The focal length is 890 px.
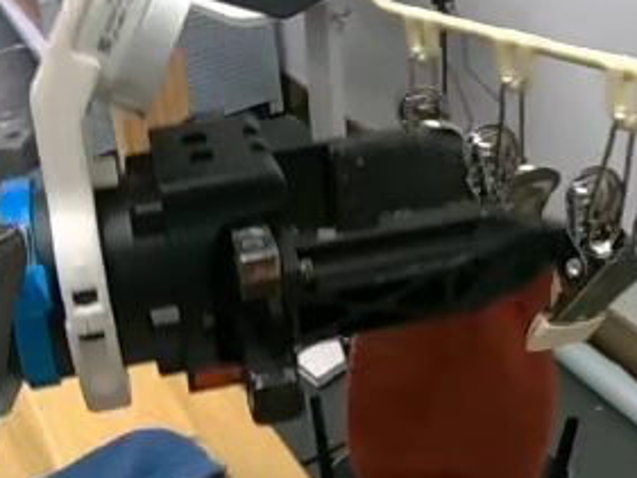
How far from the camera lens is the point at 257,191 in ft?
0.68

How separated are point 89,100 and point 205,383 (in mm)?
75

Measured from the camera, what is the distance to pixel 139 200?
20.5 cm

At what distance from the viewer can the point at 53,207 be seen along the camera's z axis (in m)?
0.20

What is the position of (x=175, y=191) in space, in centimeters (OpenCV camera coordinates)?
(-3.3, -1.1, 20.1)

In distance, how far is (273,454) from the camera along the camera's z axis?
0.44 meters

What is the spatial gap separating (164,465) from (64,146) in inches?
10.46

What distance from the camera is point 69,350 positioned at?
206 millimetres

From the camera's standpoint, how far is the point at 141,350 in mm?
209

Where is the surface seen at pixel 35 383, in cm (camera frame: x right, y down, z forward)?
(-6.7, 3.4, 21.0)

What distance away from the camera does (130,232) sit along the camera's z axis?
0.20 meters

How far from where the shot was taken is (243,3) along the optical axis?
1022 mm

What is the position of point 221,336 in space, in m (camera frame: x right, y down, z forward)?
(-0.023, 0.023, 0.211)

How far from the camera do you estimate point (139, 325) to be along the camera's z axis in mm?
206

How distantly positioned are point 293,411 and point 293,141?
0.243 feet
